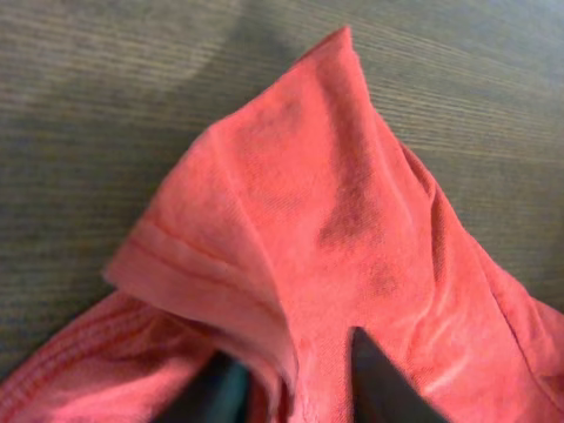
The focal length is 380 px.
> I'd like the distance from the camera to the spot at (237, 42). [cm]
13.9 cm
> Quick one: depth of the spot at (229, 179)? [cm]
12.4 cm
> How far away from the viewer does the spot at (272, 51) sit? [cm]
14.6 cm
> I want to know how far the spot at (74, 65) is from the camera. [cm]
11.4 cm
> What's the spatial distance between the spot at (140, 252) and the spot at (229, 179)? [cm]
3.5 cm
> Give me the depth of the spot at (154, 173). [cm]
12.0 cm
> The spot at (17, 71) is how far from the camera? [cm]
10.7 cm
> How far apart are the spot at (237, 42) and the spot at (154, 173) in real space, point to point? [cm]
5.8 cm
